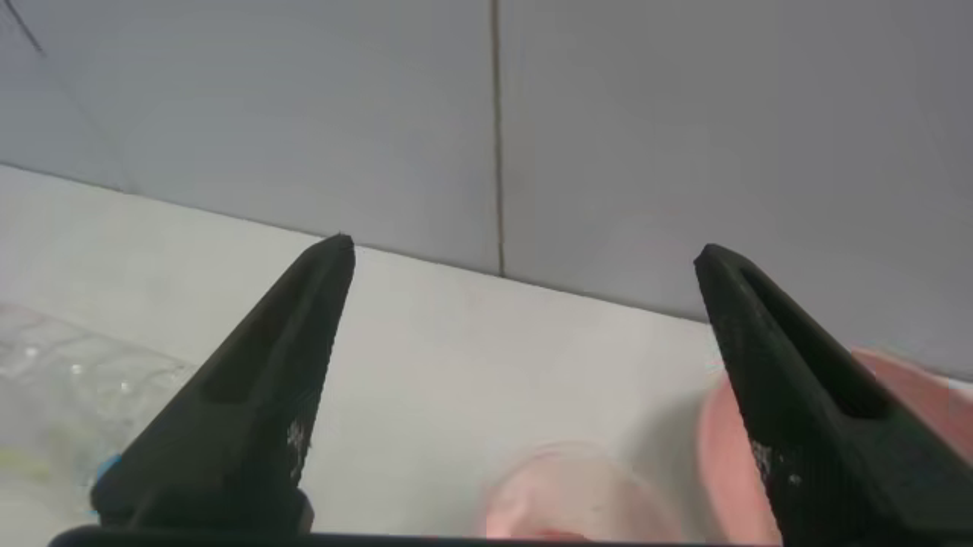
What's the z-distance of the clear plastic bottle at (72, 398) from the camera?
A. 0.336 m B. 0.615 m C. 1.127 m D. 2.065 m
A

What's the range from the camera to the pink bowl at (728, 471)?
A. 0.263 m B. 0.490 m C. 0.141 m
A

